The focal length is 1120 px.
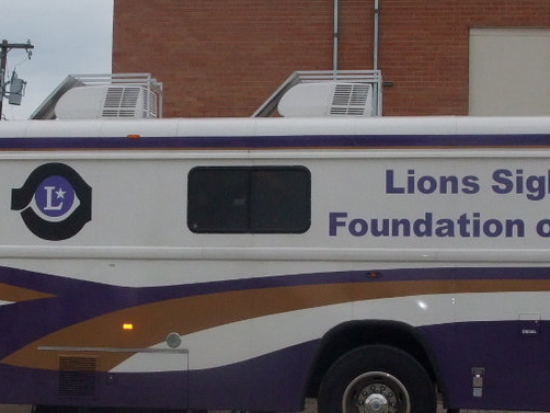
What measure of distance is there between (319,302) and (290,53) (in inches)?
295

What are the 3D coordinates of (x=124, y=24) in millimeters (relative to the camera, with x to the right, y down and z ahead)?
(-2277, -2729, 17045)

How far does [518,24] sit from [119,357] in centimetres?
917

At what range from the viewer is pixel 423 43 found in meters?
16.8

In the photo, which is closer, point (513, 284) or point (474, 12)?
point (513, 284)

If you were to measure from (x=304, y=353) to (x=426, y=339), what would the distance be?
109cm

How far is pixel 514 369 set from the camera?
9869mm

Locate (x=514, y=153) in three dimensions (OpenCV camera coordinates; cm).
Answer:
(210, -45, 1010)

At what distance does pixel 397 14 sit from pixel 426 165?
7.15 metres

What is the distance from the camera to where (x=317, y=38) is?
16844mm

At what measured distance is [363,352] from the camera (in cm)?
997

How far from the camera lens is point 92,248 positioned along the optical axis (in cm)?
1034

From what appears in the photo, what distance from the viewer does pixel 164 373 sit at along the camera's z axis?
33.4ft

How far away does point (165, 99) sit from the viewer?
55.3ft

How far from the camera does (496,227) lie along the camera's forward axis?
10.1m

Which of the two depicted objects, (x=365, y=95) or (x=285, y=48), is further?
(x=285, y=48)

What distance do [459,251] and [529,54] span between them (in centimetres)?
754

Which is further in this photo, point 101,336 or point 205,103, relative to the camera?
point 205,103

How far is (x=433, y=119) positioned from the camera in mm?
10258

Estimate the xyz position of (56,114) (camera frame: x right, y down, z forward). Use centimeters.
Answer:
(-219, -92, 1121)

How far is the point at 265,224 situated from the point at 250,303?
0.74 m
